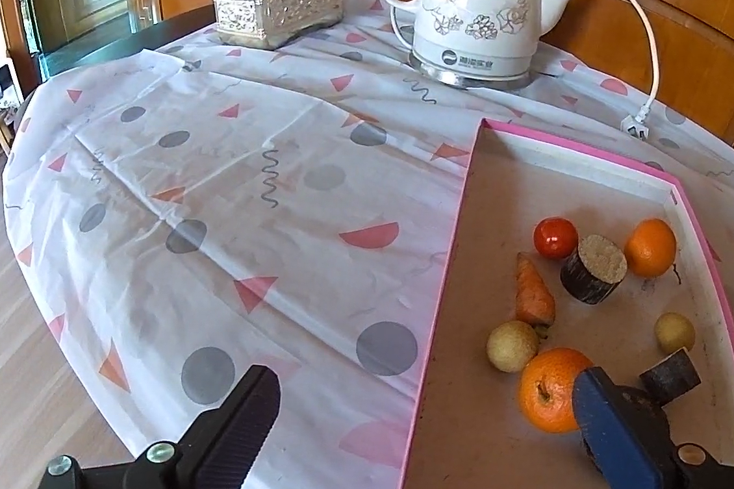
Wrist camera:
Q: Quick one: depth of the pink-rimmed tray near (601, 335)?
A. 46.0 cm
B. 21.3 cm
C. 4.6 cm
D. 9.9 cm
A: B.
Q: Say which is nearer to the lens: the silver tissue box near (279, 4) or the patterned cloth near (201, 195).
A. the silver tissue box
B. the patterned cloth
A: B.
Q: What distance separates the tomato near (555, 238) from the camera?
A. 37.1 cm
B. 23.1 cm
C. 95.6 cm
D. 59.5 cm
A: B.
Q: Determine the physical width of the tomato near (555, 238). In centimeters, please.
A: 2.8 cm.
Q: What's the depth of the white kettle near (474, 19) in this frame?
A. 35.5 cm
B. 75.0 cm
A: A.
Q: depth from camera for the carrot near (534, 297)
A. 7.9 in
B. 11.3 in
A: A.
